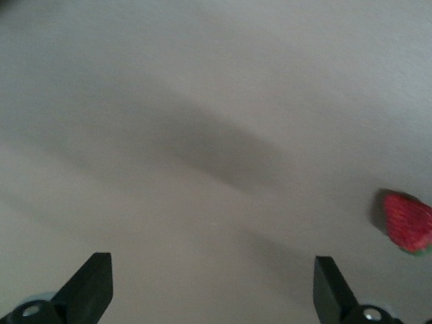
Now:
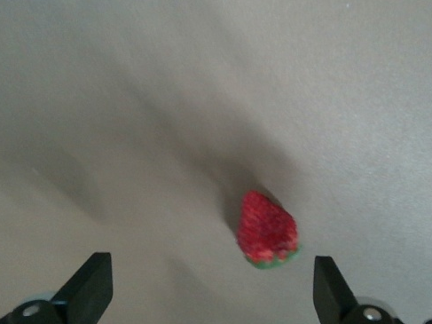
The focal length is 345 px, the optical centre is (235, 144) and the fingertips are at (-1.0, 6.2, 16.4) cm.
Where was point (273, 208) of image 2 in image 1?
[417, 206]
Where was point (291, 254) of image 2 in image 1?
out of view
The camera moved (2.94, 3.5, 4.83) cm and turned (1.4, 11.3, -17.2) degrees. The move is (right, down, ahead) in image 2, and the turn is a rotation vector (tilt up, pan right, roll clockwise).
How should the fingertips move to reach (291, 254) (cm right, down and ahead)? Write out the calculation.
Match in image 1: out of view, so can't triangulate
Depth by eye ≈ 17.0 cm
Right of the camera = (x - centre x) * depth / focal length = (291 - 235) * 17.0 / 345 = 2.8 cm
Down from the camera = (y - centre y) * depth / focal length = (254 - 144) * 17.0 / 345 = 5.4 cm
Offset = (right, down, depth) - fingertips = (2.8, 5.4, 17.0) - (-1.0, 6.2, 16.4) = (3.8, -0.8, 0.6) cm
Between the fingers? maybe
